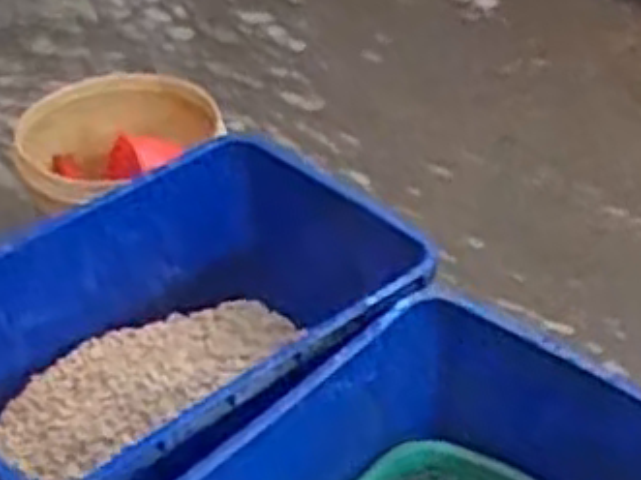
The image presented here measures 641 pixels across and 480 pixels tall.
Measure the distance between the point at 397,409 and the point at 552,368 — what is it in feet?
0.622

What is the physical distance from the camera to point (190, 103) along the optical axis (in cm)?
187.3

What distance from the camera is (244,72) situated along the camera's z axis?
2513 millimetres

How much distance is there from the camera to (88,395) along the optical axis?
5.400 feet

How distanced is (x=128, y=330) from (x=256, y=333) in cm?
18.8

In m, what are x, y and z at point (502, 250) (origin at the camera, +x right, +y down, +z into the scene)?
(0.295, 0.018, 2.016)

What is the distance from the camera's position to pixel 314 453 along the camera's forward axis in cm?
146.7

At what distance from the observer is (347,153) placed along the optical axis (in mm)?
2537

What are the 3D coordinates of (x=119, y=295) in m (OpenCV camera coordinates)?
(-0.277, 0.076, 1.700)

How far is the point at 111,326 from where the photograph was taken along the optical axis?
5.800ft

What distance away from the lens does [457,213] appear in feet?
6.695

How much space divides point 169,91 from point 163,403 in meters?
0.497

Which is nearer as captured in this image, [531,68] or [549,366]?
[549,366]

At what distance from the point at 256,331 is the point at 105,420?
0.853ft

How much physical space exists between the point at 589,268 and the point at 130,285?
790 mm

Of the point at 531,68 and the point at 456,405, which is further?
the point at 531,68

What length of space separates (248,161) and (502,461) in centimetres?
49.4

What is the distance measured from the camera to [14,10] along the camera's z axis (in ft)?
8.749

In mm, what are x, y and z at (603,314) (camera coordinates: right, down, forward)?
(456, 121, 2004)

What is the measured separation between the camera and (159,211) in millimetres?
1627
